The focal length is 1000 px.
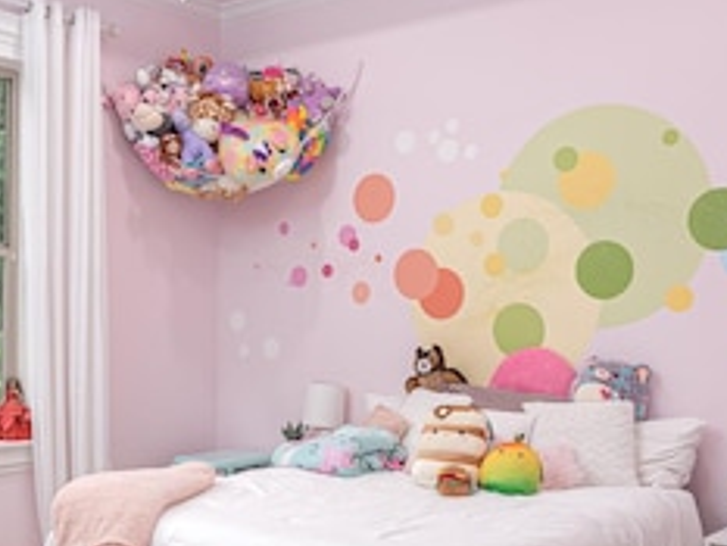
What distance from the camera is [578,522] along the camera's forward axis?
299 cm

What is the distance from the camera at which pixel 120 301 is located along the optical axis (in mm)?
4611

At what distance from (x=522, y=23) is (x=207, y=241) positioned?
185 centimetres

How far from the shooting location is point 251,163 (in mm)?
4480

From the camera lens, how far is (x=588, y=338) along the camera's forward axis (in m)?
4.06

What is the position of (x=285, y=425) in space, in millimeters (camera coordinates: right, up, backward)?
(-388, -744, -4800)

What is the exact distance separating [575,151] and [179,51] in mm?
2063

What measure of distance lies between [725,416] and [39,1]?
10.5ft

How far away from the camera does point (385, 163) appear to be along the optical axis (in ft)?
15.1

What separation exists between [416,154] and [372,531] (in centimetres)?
217

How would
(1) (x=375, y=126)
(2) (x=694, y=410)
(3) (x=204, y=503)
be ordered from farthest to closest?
(1) (x=375, y=126)
(2) (x=694, y=410)
(3) (x=204, y=503)

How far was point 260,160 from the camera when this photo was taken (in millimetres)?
4491

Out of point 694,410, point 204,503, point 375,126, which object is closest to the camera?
point 204,503

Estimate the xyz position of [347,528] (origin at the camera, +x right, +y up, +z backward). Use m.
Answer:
(-0.05, -0.71, -2.76)

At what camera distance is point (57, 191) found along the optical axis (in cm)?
422

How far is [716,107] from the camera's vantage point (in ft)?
12.6

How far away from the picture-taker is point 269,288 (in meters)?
4.94

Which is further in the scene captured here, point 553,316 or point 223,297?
point 223,297

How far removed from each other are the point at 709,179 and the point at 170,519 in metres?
2.29

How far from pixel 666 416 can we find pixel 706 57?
1314mm

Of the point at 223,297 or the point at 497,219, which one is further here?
the point at 223,297

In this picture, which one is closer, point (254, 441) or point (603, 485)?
point (603, 485)

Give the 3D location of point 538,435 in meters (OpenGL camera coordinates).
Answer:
(0.62, -0.60, -3.75)
